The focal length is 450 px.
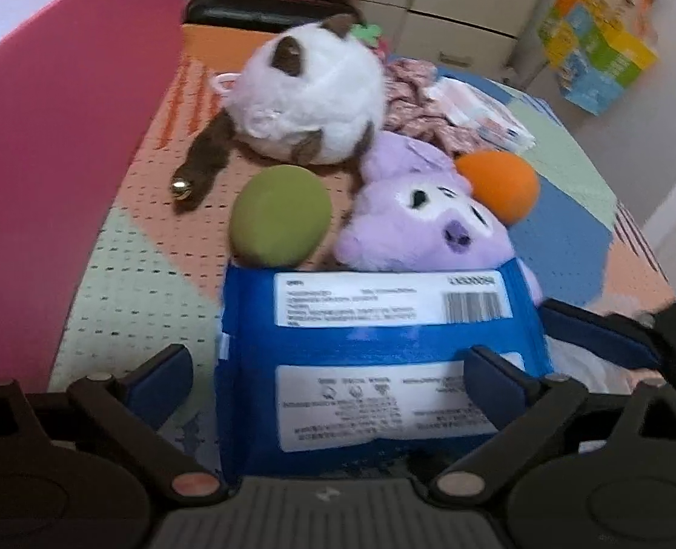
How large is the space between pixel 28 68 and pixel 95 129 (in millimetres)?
64

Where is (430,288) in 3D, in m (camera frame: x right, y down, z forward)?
(0.033, 0.005, 0.156)

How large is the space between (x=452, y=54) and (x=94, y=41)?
44.24 inches

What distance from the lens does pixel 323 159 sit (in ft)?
0.71

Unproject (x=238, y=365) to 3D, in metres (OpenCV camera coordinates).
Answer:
(-0.031, 0.029, 0.140)

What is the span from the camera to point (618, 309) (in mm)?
230

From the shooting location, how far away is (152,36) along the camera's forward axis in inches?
7.37

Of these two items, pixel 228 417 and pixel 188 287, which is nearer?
pixel 228 417

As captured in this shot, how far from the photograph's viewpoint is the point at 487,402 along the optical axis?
0.12m

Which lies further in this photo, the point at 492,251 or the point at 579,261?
the point at 579,261

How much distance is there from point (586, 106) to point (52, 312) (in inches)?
36.10

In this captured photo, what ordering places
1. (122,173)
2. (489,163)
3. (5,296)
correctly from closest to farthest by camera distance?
(5,296)
(122,173)
(489,163)

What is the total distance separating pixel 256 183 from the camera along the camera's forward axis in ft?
0.54

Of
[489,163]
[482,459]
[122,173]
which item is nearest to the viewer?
[482,459]

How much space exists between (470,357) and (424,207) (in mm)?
73

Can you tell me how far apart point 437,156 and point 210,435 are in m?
0.16

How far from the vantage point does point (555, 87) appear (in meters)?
0.93

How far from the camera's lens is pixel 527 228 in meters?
0.25

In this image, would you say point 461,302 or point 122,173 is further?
point 122,173

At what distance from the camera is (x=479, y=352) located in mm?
127

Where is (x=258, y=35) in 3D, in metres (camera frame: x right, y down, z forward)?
(-0.065, -0.196, 0.331)

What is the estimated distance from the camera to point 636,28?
0.62 meters

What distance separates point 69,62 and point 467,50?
1160 mm
